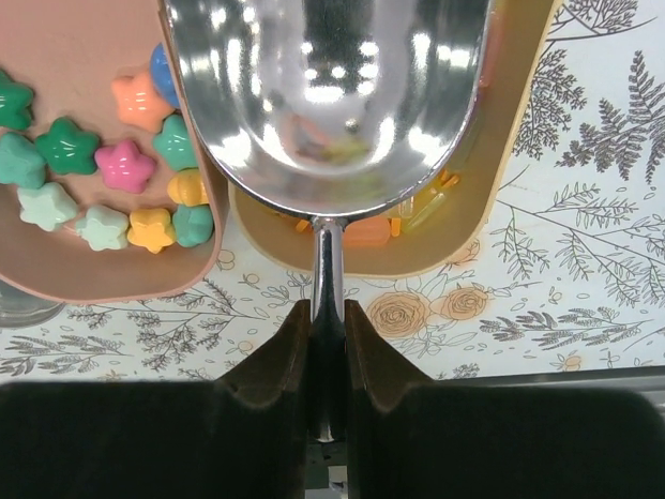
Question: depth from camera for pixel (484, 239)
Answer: 8.9 in

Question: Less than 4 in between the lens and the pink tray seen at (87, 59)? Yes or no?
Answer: no

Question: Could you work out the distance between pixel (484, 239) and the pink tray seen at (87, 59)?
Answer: 8.0 in

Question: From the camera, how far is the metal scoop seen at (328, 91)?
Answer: 4.8 in

